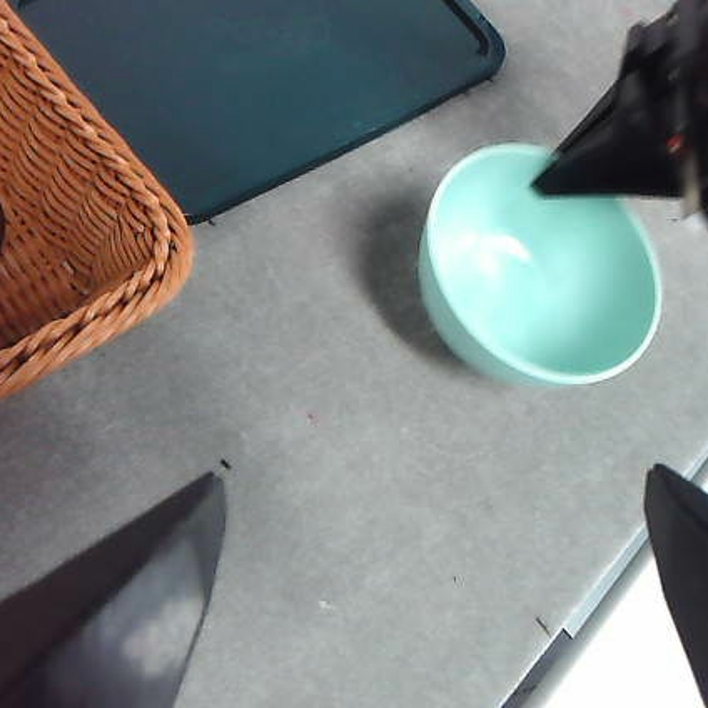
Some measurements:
How should the gripper move sideways to line up with the woven wicker basket near (97, 252): to the left or to the right?
Left.
The direction from the woven wicker basket near (97, 252) to the dark tray near (249, 49) in the image: down or up?
Up.
is the bowl near (538, 283) on the left of the claw? (yes/no)
No.
Moving 0.1 m along the pointing direction, do the gripper's fingertips undershoot the woven wicker basket near (97, 252)? (yes/no)
Yes.
